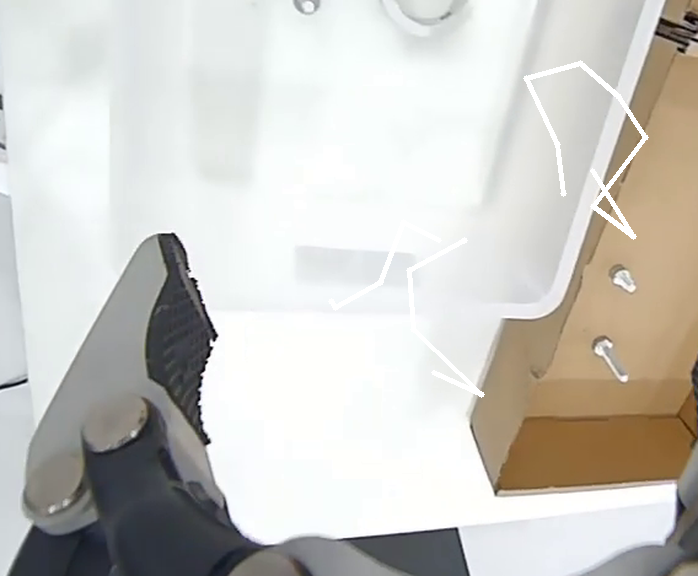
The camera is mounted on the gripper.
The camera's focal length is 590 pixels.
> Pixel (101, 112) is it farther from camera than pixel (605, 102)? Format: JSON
{"answer": true}
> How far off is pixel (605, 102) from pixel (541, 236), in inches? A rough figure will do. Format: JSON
{"answer_in": 4}
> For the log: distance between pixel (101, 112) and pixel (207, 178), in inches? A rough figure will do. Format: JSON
{"answer_in": 2}
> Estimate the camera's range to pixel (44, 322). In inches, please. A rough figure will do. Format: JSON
{"answer_in": 15}
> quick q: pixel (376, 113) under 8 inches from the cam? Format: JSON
{"answer": false}
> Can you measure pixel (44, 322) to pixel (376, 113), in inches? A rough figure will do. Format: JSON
{"answer_in": 9}
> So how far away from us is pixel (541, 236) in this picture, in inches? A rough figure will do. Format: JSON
{"answer_in": 12}
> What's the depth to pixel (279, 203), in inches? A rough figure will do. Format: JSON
{"answer_in": 14}
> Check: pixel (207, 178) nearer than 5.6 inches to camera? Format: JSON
{"answer": false}
